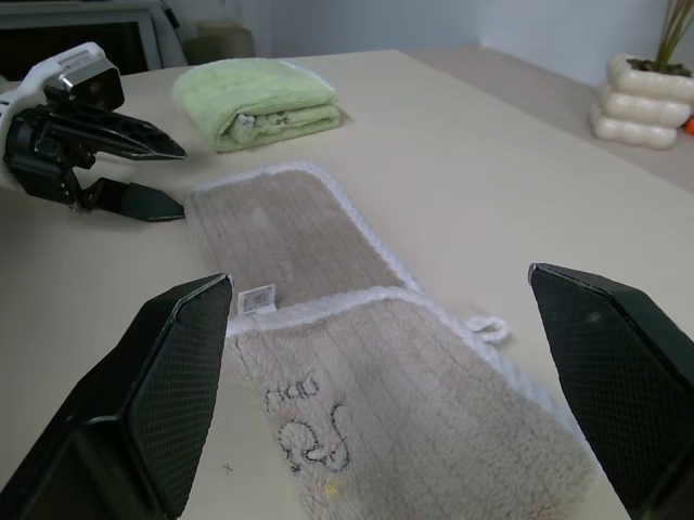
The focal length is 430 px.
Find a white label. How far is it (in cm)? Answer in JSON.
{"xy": [255, 300], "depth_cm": 27.2}
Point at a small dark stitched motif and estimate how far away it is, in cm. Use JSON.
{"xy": [309, 439], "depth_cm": 20.5}
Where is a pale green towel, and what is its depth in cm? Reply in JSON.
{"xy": [262, 100], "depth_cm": 42.8}
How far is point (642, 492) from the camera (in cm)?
6.5
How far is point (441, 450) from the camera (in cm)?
20.0
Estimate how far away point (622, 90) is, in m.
0.477
